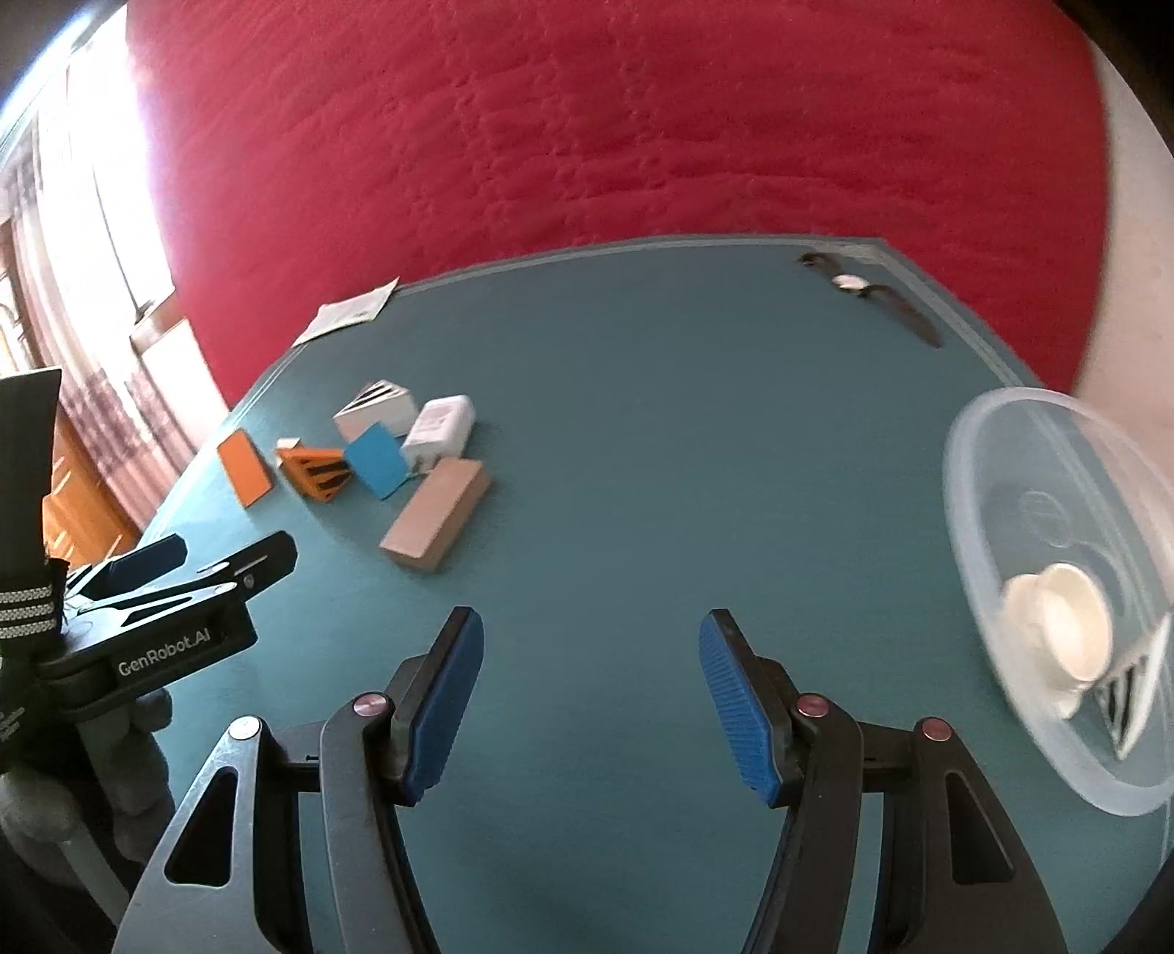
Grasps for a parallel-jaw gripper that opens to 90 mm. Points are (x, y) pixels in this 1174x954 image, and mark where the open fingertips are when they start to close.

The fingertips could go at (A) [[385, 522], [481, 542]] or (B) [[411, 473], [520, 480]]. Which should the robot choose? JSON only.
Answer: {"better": "A", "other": "blocked"}

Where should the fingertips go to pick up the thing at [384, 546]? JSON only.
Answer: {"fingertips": [[386, 513], [498, 526]]}

